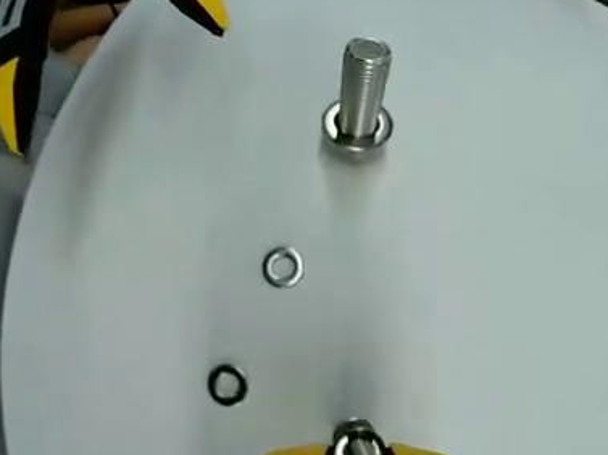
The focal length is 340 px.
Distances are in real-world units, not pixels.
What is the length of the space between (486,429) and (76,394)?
8.48 inches

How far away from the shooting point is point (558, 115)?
197mm

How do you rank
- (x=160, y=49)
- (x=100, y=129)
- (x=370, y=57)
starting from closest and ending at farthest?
(x=370, y=57), (x=100, y=129), (x=160, y=49)

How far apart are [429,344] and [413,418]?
35 millimetres

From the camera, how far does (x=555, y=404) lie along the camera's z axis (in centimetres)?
12.3

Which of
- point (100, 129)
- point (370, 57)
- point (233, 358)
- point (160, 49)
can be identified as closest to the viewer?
point (370, 57)

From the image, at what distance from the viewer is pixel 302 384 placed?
0.454 feet

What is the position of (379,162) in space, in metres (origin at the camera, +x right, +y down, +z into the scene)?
(0.040, -0.036, 0.180)

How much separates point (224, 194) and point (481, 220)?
0.443ft

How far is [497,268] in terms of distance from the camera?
15.4cm

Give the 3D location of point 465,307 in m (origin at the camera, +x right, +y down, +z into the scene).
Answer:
(0.077, 0.036, 0.147)

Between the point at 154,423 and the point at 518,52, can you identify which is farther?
the point at 518,52

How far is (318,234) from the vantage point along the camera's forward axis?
0.542 feet

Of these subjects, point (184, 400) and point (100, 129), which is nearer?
point (184, 400)

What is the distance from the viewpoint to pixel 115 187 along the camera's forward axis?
0.186m

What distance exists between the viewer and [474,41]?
227mm

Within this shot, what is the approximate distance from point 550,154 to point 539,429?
0.172 meters

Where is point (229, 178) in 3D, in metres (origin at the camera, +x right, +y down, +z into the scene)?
(-0.040, -0.027, 0.181)

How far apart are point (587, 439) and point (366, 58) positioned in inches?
8.75

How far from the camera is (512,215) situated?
0.541ft

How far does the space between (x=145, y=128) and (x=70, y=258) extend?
0.305ft

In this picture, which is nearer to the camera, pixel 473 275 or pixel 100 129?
pixel 473 275

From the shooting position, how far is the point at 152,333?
0.152m
